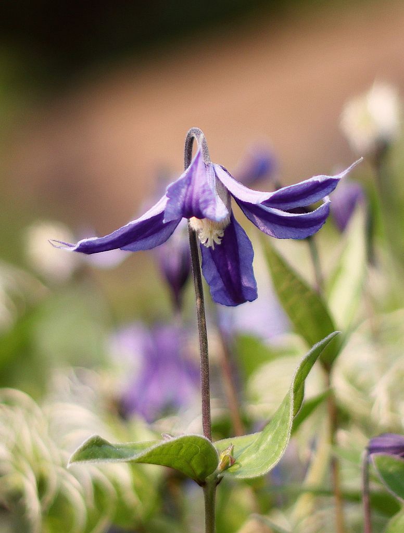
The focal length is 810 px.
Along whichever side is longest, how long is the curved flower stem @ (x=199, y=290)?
9.6cm.
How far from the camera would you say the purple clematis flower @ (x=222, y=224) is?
26.5cm.
